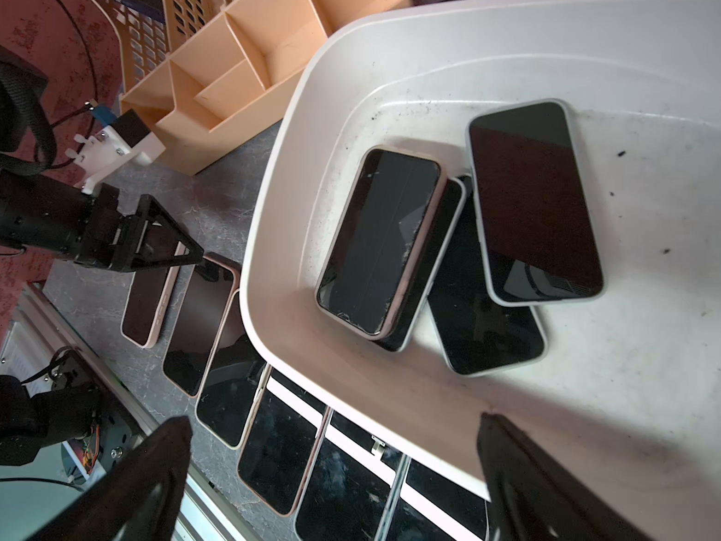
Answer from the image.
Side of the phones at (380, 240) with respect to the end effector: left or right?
Right.

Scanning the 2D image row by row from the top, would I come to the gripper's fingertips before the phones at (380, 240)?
No.

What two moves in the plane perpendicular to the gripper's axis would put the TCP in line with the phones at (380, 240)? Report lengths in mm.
42 mm to the right, then 20 mm down.

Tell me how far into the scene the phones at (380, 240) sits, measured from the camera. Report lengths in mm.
274 mm.

